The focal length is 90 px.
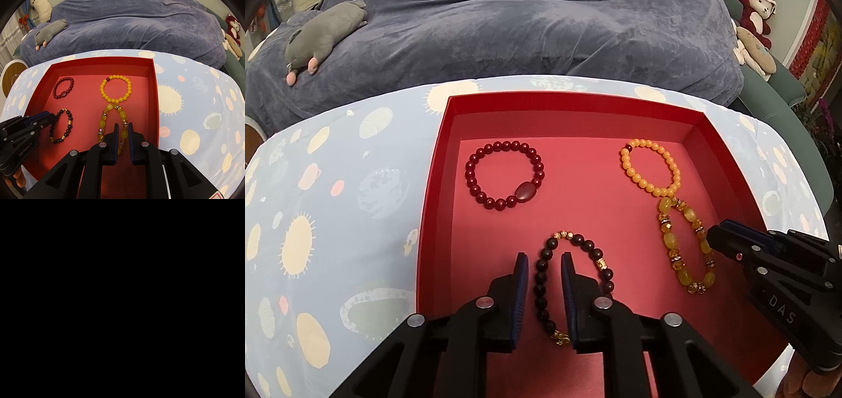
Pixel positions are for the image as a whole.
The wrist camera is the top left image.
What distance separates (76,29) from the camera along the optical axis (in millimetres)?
601

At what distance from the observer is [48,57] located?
616 mm

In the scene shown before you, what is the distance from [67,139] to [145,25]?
742 millimetres

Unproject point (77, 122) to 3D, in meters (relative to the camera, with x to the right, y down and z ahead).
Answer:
(-0.080, 0.035, 0.152)

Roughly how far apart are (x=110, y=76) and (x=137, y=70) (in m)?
0.056

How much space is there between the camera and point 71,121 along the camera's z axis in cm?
15.3

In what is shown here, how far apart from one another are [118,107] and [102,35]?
24.07 inches

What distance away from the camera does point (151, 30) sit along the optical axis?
18.94 inches

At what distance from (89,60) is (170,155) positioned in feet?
0.648

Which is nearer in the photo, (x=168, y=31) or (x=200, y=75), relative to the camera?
(x=200, y=75)

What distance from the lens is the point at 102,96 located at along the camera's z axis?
0.562 ft

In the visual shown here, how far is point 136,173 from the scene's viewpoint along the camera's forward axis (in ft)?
0.357

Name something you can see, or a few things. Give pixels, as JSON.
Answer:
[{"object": "amber bracelet", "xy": [112, 122]}, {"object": "yellow bracelet", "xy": [115, 89]}]

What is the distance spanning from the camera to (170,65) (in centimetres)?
20.9

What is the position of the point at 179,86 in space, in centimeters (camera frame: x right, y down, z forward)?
(12.2, -3.6, 17.8)

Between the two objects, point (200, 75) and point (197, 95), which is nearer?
point (197, 95)

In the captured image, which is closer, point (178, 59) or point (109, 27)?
point (178, 59)

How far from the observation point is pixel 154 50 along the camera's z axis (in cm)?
58.2
